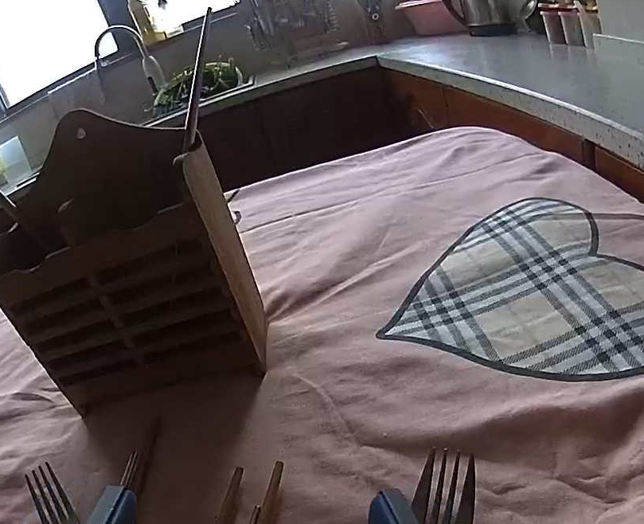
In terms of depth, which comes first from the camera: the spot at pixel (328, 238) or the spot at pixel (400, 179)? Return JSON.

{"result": "spot at pixel (328, 238)"}

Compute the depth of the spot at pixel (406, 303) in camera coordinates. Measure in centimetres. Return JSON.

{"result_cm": 31.9}

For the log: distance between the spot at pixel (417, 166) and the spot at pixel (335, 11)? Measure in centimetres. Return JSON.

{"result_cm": 129.3}

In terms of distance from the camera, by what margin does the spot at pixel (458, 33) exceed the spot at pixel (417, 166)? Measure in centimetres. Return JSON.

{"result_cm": 90.9}

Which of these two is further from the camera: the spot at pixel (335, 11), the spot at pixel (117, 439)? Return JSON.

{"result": "spot at pixel (335, 11)"}

